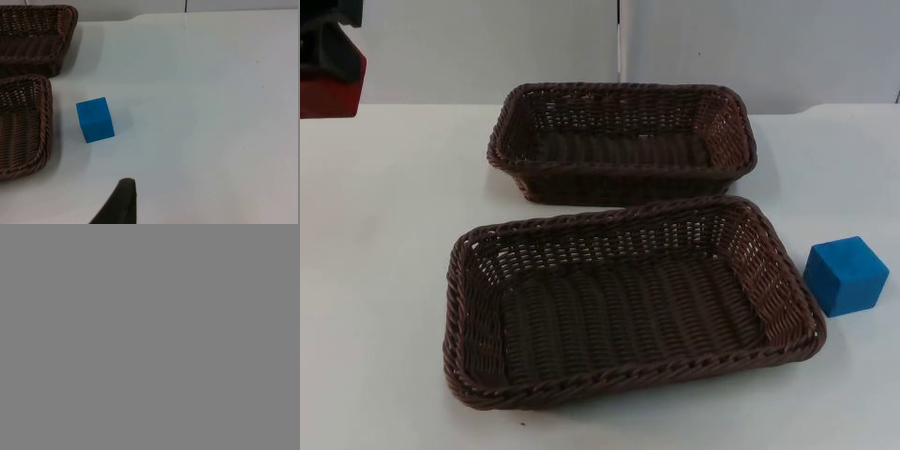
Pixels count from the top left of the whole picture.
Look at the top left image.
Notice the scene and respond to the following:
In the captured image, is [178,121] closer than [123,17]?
Yes

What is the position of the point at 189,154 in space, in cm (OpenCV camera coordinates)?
(6.5, 5.5, 45.3)

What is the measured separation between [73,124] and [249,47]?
408mm

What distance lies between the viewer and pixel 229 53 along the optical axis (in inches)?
24.14

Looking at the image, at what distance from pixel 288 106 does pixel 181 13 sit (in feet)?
1.198

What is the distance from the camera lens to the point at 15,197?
0.416 metres

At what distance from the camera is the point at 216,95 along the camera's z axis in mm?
535

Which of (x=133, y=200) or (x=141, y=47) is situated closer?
(x=133, y=200)

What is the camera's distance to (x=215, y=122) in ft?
1.618

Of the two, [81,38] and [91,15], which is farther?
[91,15]

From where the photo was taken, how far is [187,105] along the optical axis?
52.1 cm

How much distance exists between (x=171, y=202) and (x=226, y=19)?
0.493m

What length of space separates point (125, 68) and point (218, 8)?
1.026ft

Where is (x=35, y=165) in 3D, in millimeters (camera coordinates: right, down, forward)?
(-150, 60, 380)

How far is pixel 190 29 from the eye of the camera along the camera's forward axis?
67.6 centimetres

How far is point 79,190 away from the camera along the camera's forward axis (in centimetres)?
42.0

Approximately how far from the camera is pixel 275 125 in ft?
1.589
